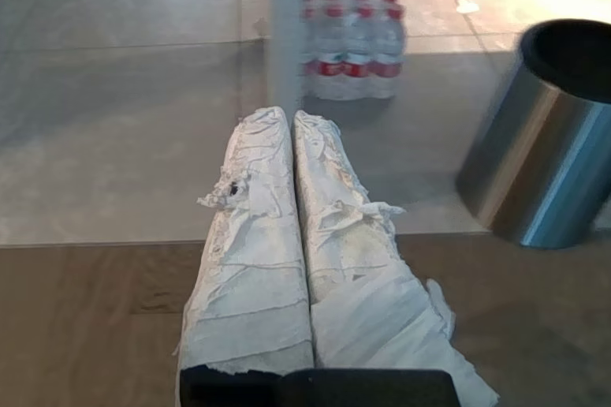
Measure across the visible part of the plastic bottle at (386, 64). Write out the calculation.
Physical span: about 20.4 cm
Edge pixels: (383, 97), (393, 6)
Apparent span = sqrt((393 - 383)^2 + (97 - 6)^2) = 92 px
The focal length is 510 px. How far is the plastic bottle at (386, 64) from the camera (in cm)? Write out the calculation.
Distance = focal length * physical span / apparent span = 510 * 20.4 / 92 = 113.1 cm
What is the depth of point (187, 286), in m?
0.85
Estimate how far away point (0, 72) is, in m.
1.30
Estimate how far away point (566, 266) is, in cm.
84.9
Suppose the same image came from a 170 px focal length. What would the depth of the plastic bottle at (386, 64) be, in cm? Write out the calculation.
Distance = focal length * physical span / apparent span = 170 * 20.4 / 92 = 37.7 cm
